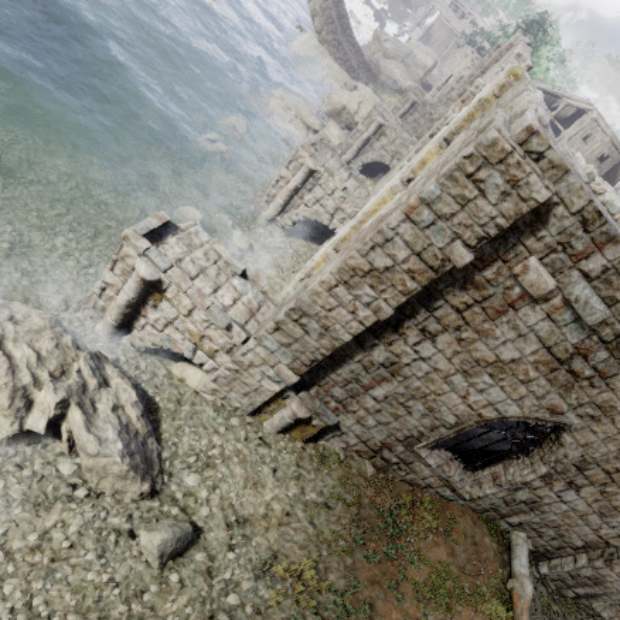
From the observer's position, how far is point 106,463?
8.70 m

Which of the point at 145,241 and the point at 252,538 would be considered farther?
the point at 145,241

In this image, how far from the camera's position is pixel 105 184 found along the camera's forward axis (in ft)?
53.1

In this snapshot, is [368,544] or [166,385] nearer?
[368,544]

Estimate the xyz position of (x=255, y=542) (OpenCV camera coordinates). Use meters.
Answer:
(-1.07, 4.75, 8.98)

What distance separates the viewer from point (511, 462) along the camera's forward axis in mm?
9920

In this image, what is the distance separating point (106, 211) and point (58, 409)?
816 centimetres

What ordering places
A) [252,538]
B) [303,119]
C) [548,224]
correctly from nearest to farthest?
[548,224], [252,538], [303,119]

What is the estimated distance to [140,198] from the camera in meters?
16.6

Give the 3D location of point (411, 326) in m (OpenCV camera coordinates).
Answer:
(2.02, 0.34, 8.71)

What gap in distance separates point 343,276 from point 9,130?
506 inches

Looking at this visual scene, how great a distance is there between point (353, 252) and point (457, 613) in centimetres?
766

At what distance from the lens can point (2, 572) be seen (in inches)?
293

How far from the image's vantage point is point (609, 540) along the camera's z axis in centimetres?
973

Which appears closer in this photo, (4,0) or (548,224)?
(548,224)

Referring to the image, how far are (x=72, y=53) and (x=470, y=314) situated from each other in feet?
65.8

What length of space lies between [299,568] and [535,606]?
19.7 ft

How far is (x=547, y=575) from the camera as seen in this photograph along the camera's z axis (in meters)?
10.8

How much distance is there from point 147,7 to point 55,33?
826 cm

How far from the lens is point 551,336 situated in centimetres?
773

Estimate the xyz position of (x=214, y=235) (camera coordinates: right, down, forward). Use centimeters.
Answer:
(-331, -257, 1712)

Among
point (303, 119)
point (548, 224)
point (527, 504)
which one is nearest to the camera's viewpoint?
point (548, 224)

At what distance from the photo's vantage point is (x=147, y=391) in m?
11.0
